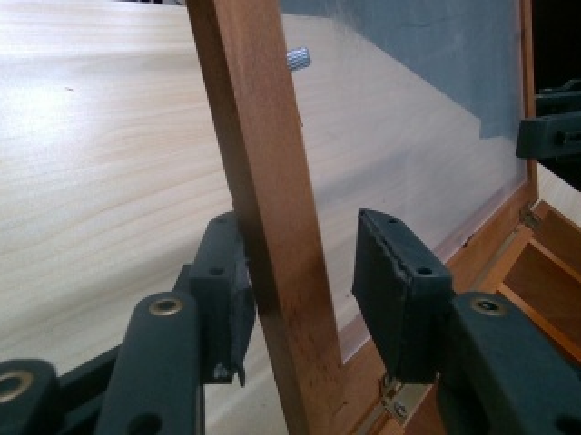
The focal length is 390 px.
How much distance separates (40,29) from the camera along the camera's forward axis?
268 millimetres

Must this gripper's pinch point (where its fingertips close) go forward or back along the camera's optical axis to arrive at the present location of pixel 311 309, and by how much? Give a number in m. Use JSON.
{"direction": "back", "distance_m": 0.027}

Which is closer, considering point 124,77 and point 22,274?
point 22,274

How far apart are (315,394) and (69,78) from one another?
0.830 feet

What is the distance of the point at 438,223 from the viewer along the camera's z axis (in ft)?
0.59

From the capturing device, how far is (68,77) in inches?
9.60

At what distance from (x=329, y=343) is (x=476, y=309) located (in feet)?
0.11

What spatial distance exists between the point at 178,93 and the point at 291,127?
0.23 meters

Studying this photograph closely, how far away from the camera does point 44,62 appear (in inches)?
9.62

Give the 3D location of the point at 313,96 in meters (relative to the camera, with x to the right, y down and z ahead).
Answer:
(0.005, -0.030, 0.098)

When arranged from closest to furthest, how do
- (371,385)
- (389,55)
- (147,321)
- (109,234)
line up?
(147,321), (371,385), (389,55), (109,234)

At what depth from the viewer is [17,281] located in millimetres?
145

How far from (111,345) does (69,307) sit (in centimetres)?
2.3

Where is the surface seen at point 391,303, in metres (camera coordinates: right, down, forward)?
(0.020, 0.017, 0.079)

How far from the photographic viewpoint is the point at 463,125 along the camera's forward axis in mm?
196

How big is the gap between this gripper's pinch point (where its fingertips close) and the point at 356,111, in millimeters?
43

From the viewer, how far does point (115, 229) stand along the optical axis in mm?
180

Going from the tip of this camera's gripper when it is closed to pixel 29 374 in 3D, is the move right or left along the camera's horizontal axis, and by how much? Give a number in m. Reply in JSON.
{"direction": "left", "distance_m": 0.039}

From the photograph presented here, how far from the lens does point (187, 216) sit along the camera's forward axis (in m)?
0.21

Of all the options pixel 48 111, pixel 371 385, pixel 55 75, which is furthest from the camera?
pixel 55 75

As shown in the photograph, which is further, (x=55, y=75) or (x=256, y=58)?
(x=55, y=75)

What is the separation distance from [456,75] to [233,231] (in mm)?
154

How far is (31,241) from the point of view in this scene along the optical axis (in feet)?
0.52

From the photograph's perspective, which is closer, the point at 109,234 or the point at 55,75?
the point at 109,234

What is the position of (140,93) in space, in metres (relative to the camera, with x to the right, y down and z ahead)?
(-0.104, -0.086, 0.265)

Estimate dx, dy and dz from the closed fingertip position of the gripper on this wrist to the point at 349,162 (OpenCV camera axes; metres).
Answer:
(0.014, -0.022, 0.001)

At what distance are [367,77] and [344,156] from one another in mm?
33
